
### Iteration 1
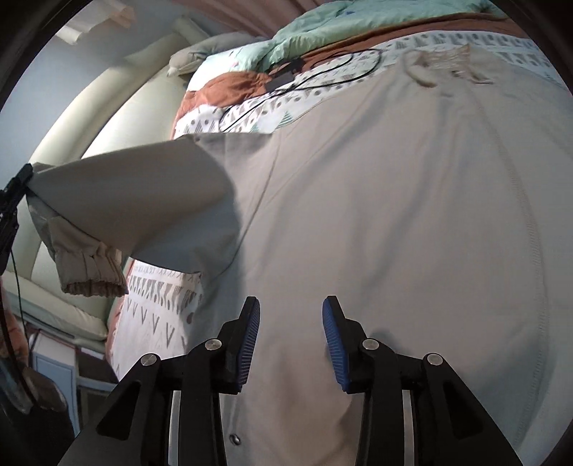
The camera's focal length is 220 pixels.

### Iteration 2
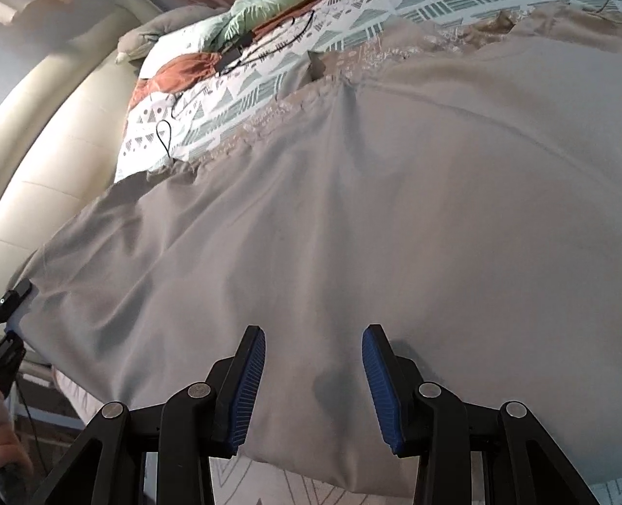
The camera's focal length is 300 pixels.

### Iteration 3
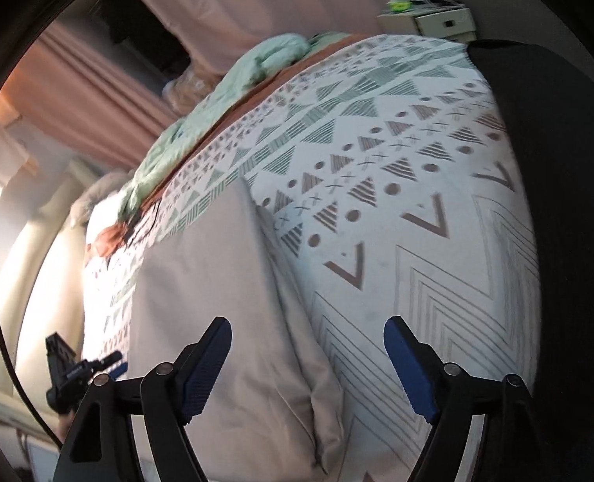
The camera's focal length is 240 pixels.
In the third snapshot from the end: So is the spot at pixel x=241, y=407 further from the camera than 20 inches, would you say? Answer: no
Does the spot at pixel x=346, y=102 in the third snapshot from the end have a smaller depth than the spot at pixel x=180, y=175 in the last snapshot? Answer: yes
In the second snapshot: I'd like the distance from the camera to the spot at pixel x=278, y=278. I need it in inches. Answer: 7.0
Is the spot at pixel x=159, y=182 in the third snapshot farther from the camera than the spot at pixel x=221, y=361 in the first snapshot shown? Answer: yes
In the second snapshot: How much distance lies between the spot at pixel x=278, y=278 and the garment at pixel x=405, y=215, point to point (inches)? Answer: 3.2
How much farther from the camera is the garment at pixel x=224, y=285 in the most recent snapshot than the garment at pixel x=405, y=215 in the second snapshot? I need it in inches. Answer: 3.4
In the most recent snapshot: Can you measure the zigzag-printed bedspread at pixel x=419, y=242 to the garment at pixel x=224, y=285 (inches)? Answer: 7.5
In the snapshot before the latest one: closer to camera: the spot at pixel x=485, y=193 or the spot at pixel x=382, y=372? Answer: spot at pixel x=382, y=372
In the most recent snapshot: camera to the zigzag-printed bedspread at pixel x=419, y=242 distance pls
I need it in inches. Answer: 6.7
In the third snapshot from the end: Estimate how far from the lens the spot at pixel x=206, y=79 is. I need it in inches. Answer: 24.4
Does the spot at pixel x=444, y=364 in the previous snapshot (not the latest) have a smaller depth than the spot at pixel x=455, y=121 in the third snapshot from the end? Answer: yes
